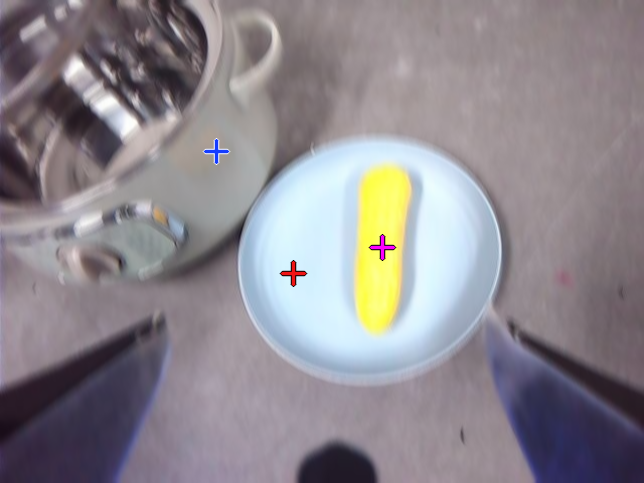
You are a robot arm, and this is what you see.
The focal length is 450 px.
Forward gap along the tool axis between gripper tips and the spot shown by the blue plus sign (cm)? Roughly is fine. It's 20 cm.
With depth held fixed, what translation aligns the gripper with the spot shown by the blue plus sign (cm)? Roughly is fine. Approximately 8 cm left and 2 cm up.
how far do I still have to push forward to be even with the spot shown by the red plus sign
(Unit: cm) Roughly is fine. 22 cm or so.
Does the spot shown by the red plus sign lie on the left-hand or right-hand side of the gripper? The answer is left.
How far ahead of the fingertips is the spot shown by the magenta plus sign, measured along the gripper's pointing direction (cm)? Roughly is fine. 19 cm or so.
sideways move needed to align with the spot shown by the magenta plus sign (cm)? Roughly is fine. Roughly 4 cm right for the spot shown by the magenta plus sign.
